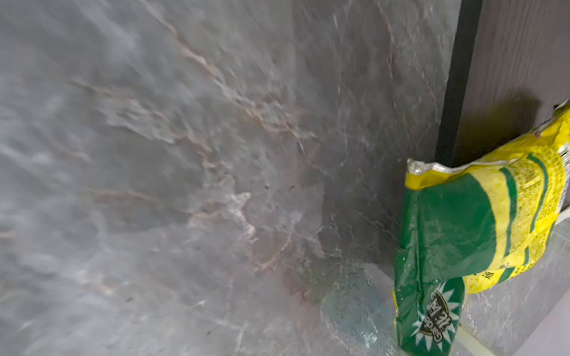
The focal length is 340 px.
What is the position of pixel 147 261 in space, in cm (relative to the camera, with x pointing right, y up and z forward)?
(-4.2, -2.6, 12.1)

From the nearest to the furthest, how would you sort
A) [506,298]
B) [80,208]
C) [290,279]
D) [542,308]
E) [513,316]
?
[80,208] → [290,279] → [506,298] → [513,316] → [542,308]

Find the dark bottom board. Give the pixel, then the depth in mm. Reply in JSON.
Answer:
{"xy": [531, 46], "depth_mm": 160}

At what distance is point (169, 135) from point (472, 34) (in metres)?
0.128

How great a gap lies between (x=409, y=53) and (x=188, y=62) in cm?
8.5

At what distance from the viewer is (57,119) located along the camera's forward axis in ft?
0.323

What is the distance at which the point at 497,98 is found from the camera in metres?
0.162

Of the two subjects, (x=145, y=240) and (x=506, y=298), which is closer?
(x=145, y=240)

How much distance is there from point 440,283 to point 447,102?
8.2cm

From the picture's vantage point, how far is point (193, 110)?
11.1 centimetres

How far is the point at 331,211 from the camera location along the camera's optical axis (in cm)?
14.9

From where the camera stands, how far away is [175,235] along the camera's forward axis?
0.122 metres

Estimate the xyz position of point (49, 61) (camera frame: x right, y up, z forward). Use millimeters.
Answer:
(-51, 24, 94)

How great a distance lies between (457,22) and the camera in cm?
14.4

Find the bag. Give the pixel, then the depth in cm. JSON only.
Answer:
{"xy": [478, 240], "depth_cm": 13.2}

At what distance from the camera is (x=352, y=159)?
0.144m

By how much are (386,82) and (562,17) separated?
118 mm

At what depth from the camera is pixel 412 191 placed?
12.8 centimetres
